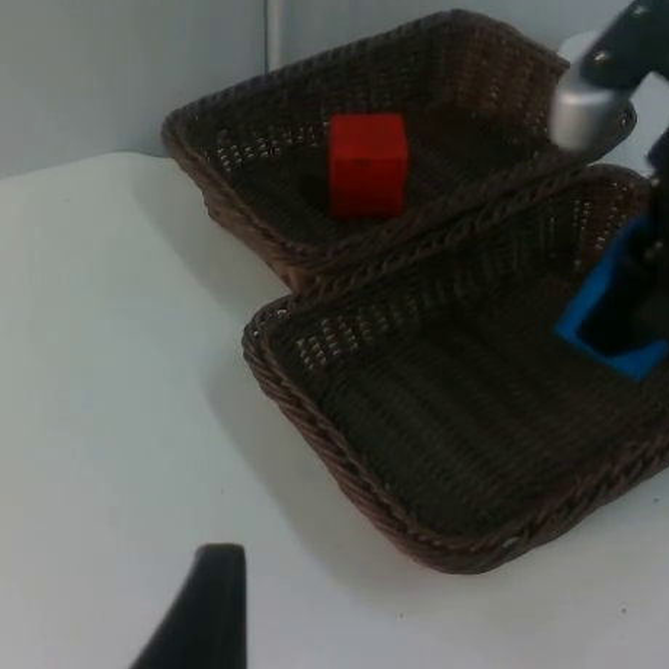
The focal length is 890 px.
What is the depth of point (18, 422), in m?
0.54
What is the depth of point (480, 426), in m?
0.51
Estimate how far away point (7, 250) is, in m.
0.64
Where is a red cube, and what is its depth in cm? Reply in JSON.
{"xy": [367, 165], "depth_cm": 58.9}
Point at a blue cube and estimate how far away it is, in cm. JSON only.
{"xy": [636, 359], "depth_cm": 44.7}
